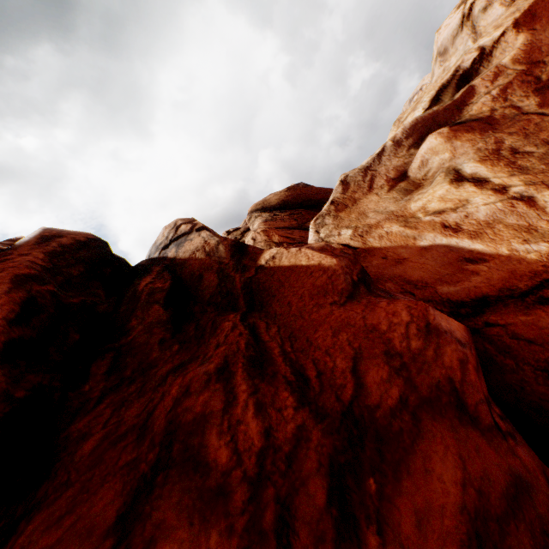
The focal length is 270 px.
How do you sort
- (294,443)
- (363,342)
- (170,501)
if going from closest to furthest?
(170,501)
(294,443)
(363,342)

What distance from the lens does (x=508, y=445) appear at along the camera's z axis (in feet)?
10.2

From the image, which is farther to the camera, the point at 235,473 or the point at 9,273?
the point at 9,273

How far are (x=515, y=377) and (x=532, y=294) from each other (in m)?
1.69

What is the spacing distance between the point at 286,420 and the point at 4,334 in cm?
322

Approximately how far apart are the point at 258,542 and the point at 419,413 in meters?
1.95

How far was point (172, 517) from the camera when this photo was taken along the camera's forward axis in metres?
1.98

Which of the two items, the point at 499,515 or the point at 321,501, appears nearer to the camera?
the point at 321,501

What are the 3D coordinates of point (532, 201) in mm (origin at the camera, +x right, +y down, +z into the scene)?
(5755, -1638, 6129)

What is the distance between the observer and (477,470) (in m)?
2.69

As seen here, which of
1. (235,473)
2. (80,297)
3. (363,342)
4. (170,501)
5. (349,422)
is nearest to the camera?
(170,501)

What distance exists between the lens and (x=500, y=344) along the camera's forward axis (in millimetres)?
5133

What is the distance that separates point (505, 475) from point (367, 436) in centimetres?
153

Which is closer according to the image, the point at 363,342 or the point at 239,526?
the point at 239,526

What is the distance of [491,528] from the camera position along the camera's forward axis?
2.42 meters

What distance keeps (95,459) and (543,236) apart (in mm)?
8366

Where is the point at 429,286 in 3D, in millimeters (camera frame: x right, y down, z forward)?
(3658, 294, 6484)

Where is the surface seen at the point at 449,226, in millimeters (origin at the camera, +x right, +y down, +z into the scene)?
(4362, -1211, 6859)

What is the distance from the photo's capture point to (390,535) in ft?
6.98

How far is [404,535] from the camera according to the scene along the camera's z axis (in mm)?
2205

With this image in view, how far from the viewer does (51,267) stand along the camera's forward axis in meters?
4.58

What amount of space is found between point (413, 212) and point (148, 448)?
7.96 m

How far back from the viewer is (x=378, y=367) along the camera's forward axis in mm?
3146
